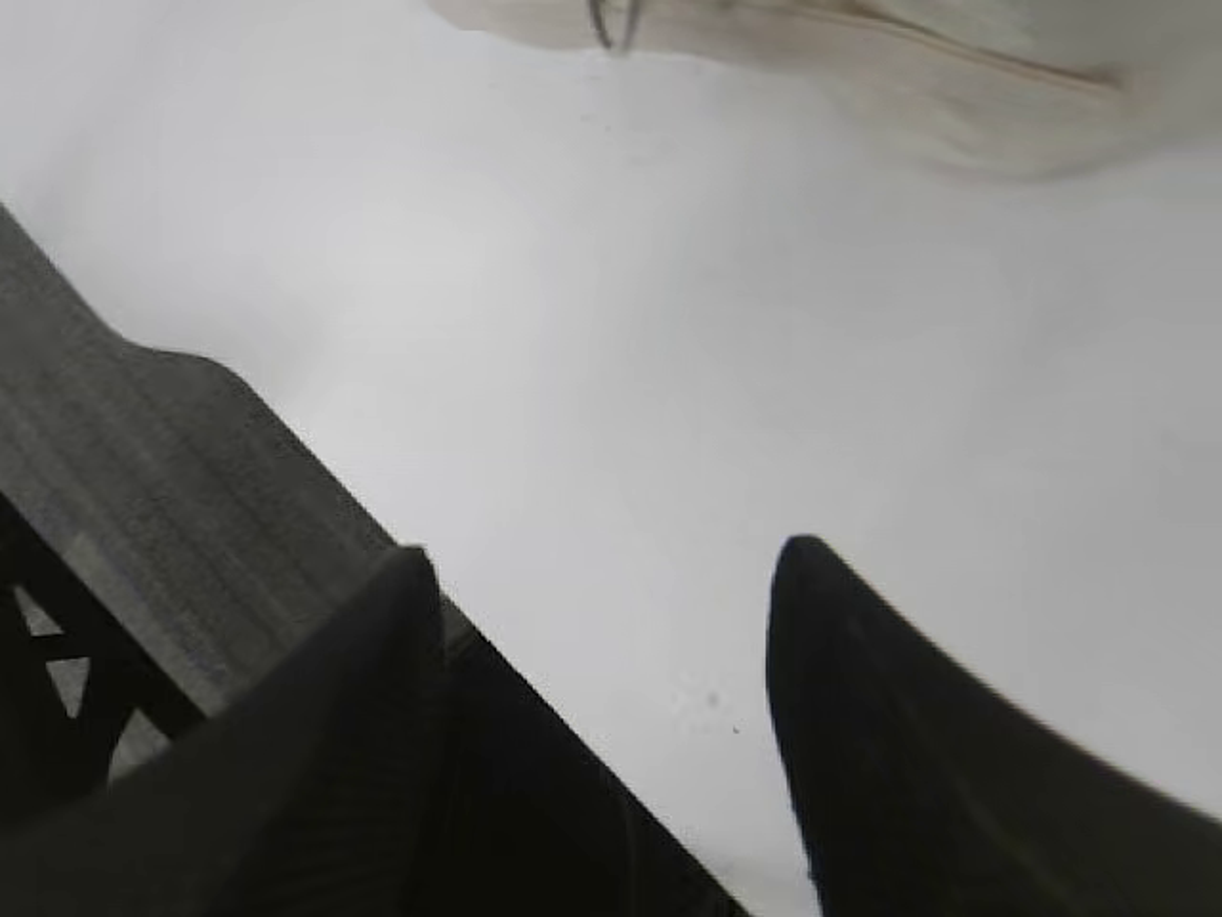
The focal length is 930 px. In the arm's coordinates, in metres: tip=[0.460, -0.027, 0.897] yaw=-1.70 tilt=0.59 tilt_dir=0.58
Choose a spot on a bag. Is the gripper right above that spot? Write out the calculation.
Bag: at (917, 77)
Going straight down, the gripper lands at: (804, 522)
Offset right in the image: about 0.029 m
Offset up in the image: about 0.112 m
Image right, in the arm's axes = (cos(yaw), sin(yaw)) = (cos(-1.70), sin(-1.70)) = (-0.129, -0.992)
Image up, in the arm's axes = (-sin(yaw), cos(yaw)) = (0.992, -0.129)
Move = offset right * image right + offset up * image up = 0.029 * (-0.129, -0.992) + 0.112 * (0.992, -0.129) = (0.107, -0.043) m
Target = tip + move = (0.460, -0.027) + (0.107, -0.043) = (0.567, -0.070) m
Length of the move = sqrt(0.107^2 + (-0.043)^2) = 0.115 m
Lined up (within 0.02 m)? 0.115 >= 0.02, so no
